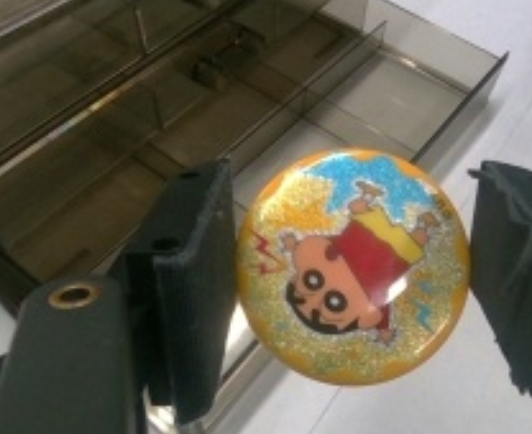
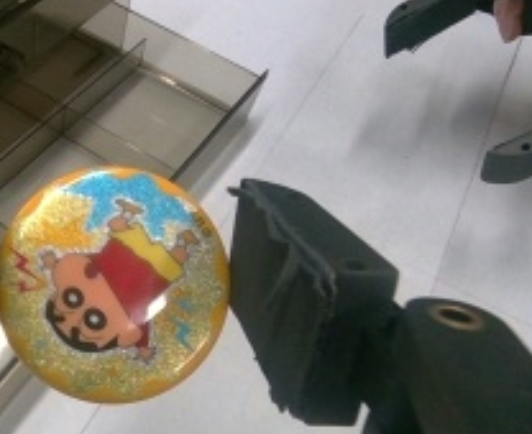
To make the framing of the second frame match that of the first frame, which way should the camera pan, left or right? left
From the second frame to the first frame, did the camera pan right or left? left
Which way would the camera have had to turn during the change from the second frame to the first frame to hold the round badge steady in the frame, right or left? right
